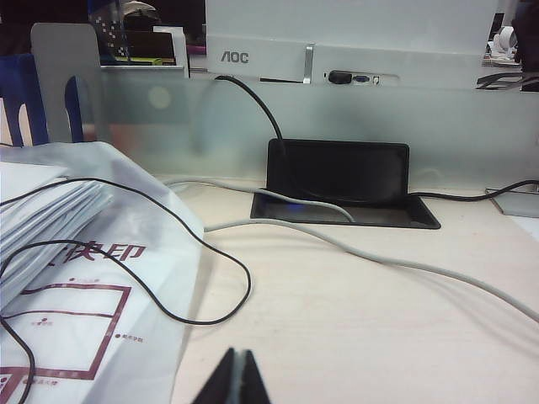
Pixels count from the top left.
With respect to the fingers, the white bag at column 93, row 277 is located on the left.
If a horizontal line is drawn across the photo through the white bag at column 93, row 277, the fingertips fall below it.
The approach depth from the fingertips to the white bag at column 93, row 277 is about 206 millimeters.
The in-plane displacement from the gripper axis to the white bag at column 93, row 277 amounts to 159 millimeters left and 149 millimeters down.
